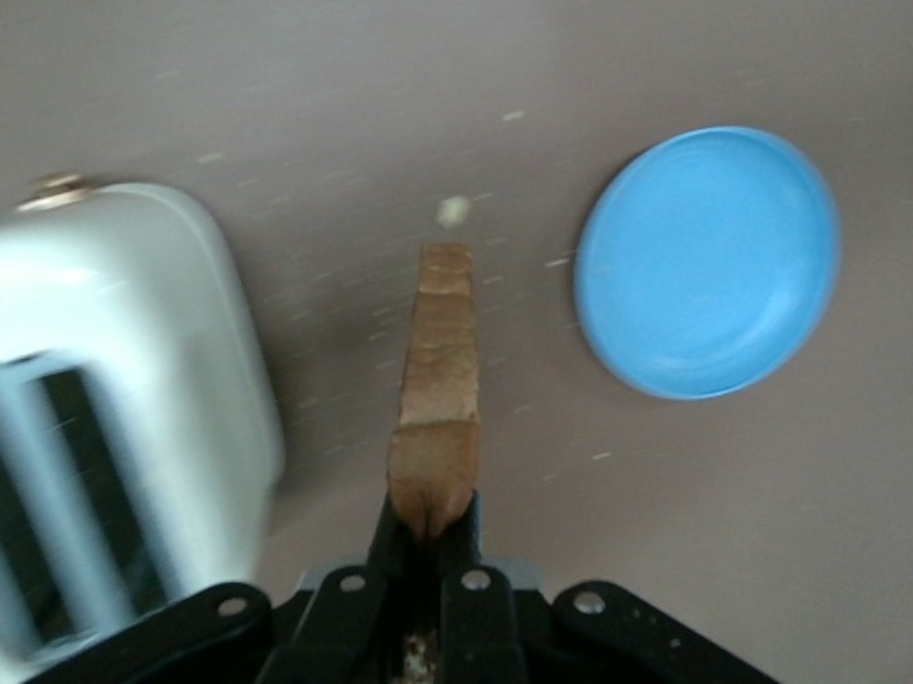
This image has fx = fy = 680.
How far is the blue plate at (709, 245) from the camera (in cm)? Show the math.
True size ≈ 19.7 cm
Opposite edges: (707, 128), (707, 396)
Size in the image = 396 - 128 = 268 px
Depth = focal length × true size / size in the image = 680 × 19.7 / 268 = 50.0 cm
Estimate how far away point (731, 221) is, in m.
0.50
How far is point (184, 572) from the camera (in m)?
0.31
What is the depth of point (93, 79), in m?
0.40
